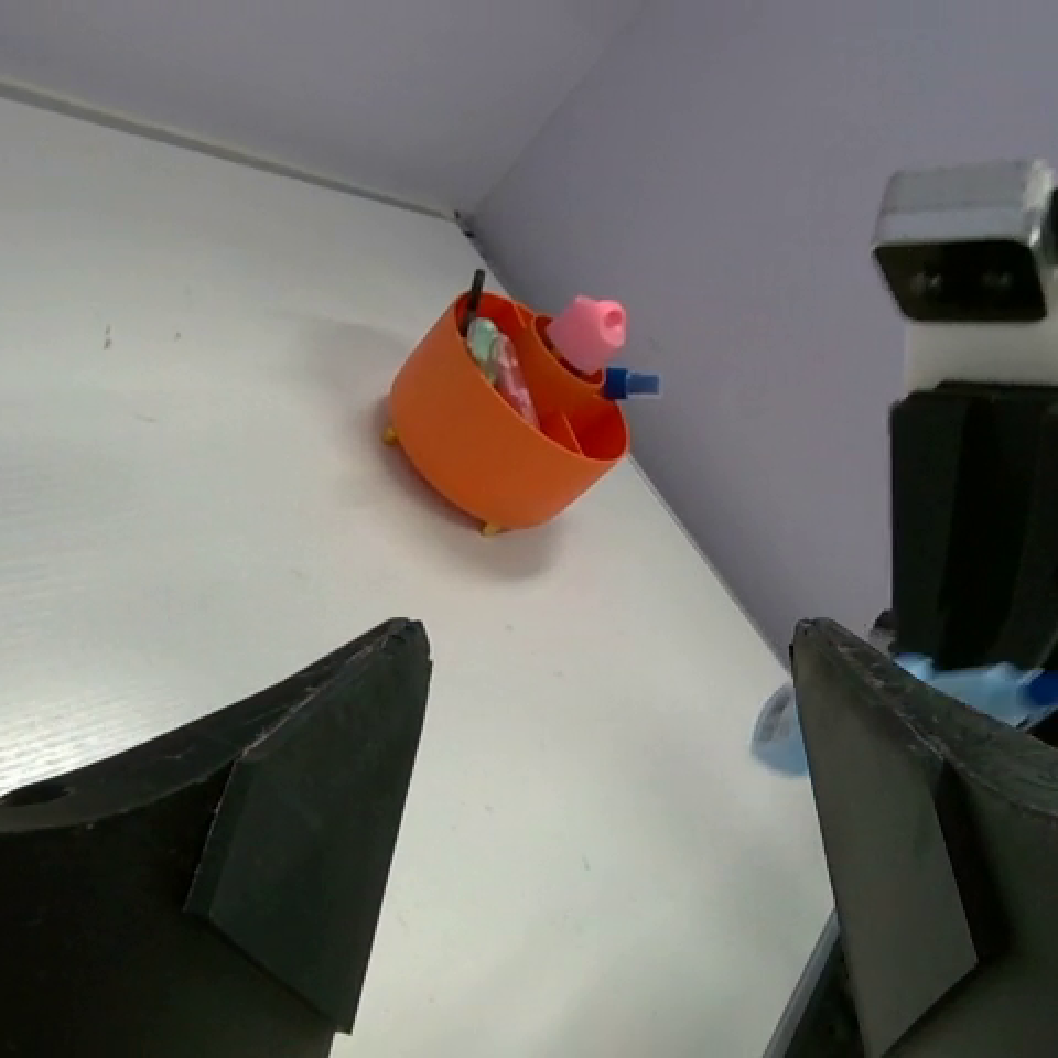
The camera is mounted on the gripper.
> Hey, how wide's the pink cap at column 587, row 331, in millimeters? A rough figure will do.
48 mm
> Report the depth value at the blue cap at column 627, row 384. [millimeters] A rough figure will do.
600 mm
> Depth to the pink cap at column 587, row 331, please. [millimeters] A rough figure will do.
528 mm
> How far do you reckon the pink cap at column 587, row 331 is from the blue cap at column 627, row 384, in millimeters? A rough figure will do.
78 mm
